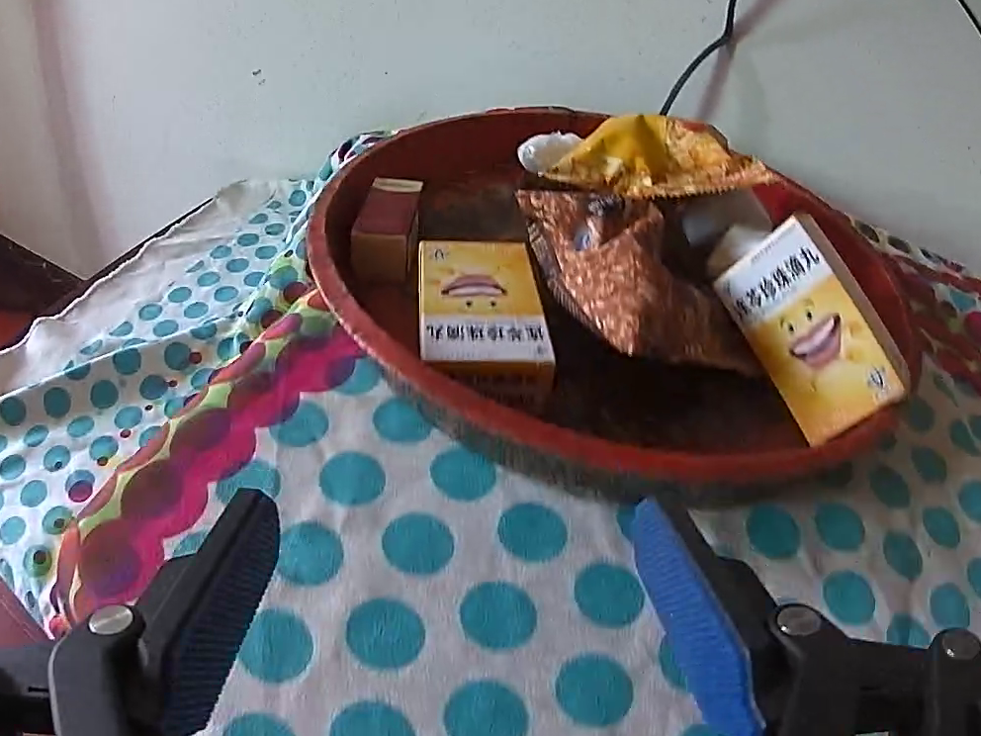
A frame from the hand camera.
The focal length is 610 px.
**To get the red round tray located at (593, 444) over to the small brown box located at (391, 213), would it have to go right or left in the image?**
left

**Compared with the small brown box located at (391, 213), is the polka-dot cloth located at (456, 726) down or up in the picture?**
down

**Moving the small brown box located at (391, 213) so it sits at the red round tray located at (593, 444): farther from the camera, or closer to the camera?**
closer

**In camera depth, does carrying the small brown box located at (391, 213) to the polka-dot cloth located at (456, 726) take it farther from the lens or closer to the lens?**
closer

**is the small brown box located at (391, 213) narrow enough for a gripper opening of 0.05 metres?**
Yes.

**With the red round tray located at (593, 444) as the fixed target, is the small brown box located at (391, 213) moved down or up in the image?**
down

